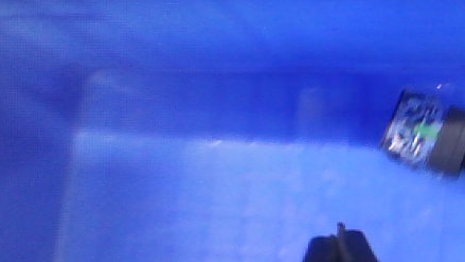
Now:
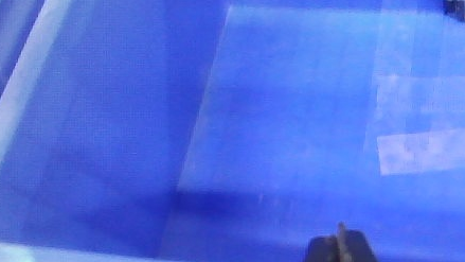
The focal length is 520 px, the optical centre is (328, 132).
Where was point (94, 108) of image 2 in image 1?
out of view
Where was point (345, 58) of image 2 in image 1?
[247, 225]
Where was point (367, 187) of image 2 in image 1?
out of view
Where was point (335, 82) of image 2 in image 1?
out of view
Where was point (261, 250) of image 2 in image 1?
out of view
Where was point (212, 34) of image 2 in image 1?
[50, 194]
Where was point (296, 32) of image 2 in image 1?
[174, 178]
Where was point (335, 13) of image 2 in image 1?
[229, 145]
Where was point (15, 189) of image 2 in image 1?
out of view
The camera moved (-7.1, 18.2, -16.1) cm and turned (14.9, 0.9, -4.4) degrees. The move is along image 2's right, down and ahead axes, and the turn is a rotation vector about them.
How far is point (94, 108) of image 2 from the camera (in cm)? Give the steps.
In image 1: out of view, so can't triangulate
Estimated depth: about 30.4 cm
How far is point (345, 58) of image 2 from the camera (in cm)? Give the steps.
In image 1: (247, 225)
Lens distortion: small
With the camera's turn undone = (247, 225) rotated by (-14.9, -0.9, 4.4) degrees = (218, 368)
Shift in y = 368 - 58 = 310 px
Pixels from centre = 368 - 132 = 236 px
Depth = (focal length * move down - pixels from centre * move ahead) / shift = (520 * 18.2 - 236 * (-16.1)) / 310 = (9464 - (-3799.6)) / 310 = 13263.6 / 310 = 42.8 cm
